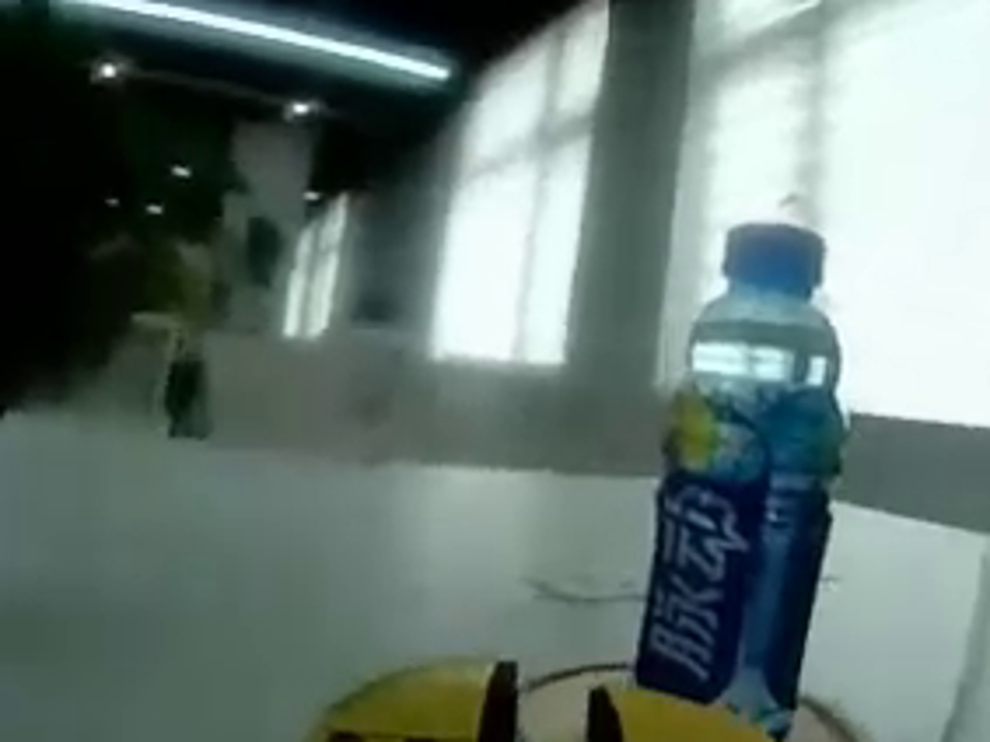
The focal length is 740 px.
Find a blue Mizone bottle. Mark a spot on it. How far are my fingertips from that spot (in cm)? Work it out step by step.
Where the fingertips would meet: pixel (555, 632), depth ≈ 12.4 cm
Blue Mizone bottle: pixel (736, 495), depth ≈ 25.3 cm
Forward = object depth - fingertip depth = 25.3 - 12.4 = 12.9 cm
Right of the fingertips ≈ 6.1 cm
Down from the fingertips ≈ 0.1 cm
Straight-line distance = √(forward² + right² + down²) = √(12.9² + 6.1² + 0.1²) = 14.3 cm
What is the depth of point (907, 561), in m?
0.757
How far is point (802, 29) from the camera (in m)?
2.175
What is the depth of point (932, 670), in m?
0.402
